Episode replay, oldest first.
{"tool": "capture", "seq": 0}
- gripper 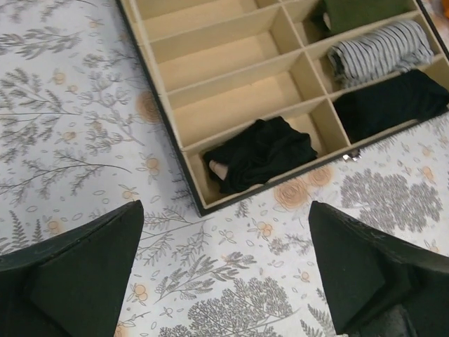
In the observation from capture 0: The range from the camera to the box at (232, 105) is 34.7cm.
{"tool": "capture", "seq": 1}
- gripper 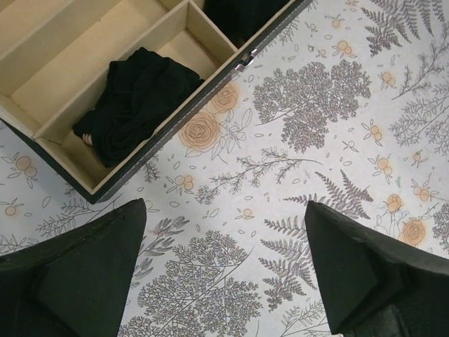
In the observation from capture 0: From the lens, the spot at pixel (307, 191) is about 34.4cm away.
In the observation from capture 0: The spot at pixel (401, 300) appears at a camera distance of 6.9cm.
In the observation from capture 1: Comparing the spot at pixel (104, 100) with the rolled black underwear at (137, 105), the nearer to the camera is the rolled black underwear at (137, 105).
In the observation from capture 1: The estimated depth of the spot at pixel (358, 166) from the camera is 31.3cm.
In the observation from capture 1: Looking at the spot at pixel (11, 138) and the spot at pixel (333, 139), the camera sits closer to the spot at pixel (11, 138).
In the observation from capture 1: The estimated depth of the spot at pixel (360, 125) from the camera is 31.6cm.
